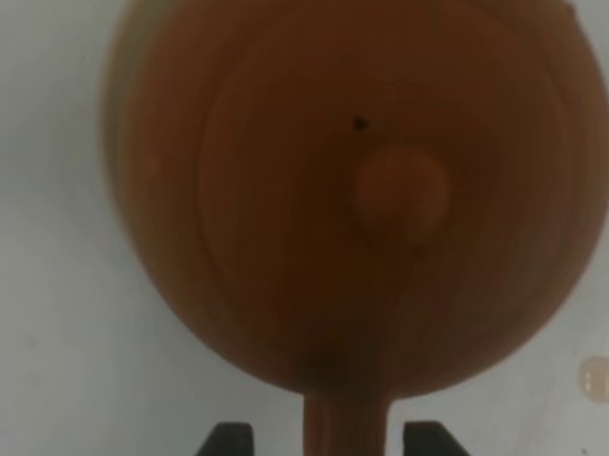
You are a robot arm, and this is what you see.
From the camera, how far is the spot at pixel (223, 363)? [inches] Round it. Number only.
8

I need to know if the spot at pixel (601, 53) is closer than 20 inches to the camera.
Yes

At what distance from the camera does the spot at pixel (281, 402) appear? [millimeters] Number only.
210

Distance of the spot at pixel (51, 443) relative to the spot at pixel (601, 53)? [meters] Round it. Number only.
0.18

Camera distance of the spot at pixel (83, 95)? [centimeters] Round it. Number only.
19

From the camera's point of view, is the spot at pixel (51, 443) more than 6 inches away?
Yes

